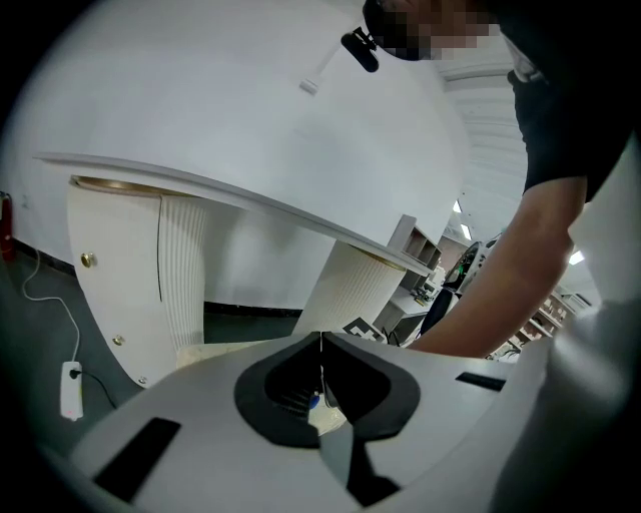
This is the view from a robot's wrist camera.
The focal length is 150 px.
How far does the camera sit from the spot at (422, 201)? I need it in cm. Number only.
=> 110.3
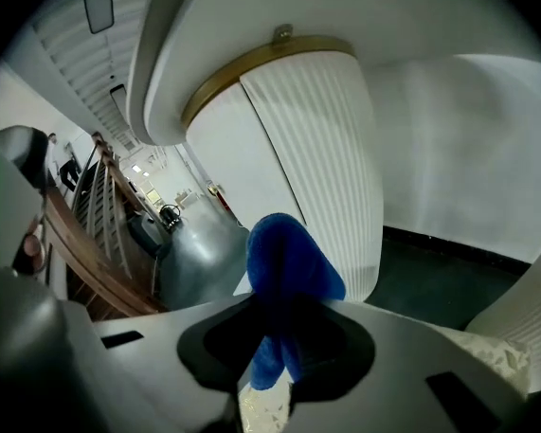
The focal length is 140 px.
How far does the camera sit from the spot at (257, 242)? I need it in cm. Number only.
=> 9.7
